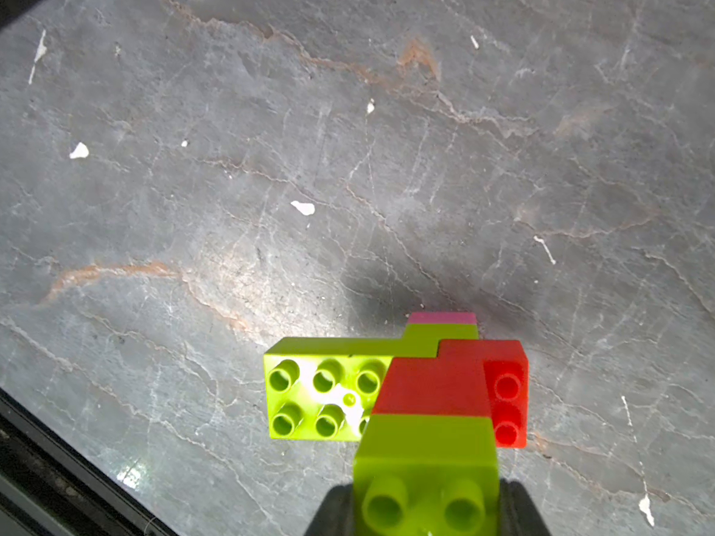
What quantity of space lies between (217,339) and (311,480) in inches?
3.40

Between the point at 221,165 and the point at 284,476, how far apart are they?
15.6 centimetres

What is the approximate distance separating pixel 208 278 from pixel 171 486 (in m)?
0.12

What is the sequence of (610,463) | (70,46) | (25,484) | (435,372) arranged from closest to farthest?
1. (435,372)
2. (610,463)
3. (70,46)
4. (25,484)

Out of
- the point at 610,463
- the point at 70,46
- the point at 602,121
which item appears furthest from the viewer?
the point at 70,46

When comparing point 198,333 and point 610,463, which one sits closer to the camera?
point 610,463

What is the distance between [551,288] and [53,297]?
0.26m

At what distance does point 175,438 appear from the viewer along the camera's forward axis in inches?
9.62

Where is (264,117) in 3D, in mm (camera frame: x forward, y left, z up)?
(203, 42, 66)

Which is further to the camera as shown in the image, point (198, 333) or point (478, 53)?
point (198, 333)

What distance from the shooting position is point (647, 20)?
0.15 meters

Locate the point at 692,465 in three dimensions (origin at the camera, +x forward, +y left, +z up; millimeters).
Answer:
(175, -164, -91)

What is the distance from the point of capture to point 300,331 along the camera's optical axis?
21.5 cm

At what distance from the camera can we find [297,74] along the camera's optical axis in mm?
195

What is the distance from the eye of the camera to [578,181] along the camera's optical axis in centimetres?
17.0

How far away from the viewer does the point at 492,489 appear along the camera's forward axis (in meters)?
0.08

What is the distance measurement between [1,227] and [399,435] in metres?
0.25

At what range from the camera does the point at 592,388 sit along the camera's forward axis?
0.18 metres

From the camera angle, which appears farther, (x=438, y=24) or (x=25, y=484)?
(x=25, y=484)

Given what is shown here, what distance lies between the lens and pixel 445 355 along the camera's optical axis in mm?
139

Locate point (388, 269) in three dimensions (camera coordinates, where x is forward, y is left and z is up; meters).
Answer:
(0.199, -0.016, -0.001)

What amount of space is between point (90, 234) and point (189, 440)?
113mm

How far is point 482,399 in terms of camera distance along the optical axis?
107mm
